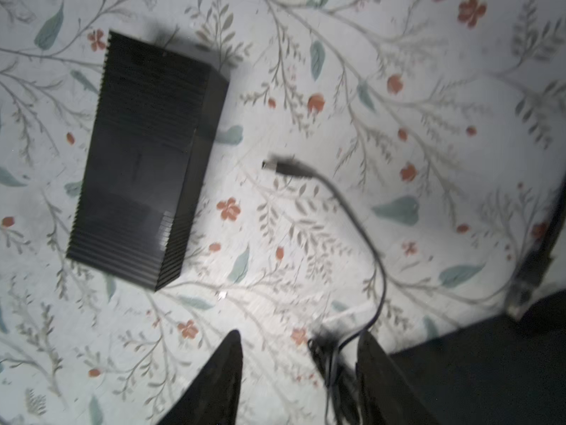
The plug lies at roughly 169 mm from the camera.
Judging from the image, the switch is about 138 mm long.
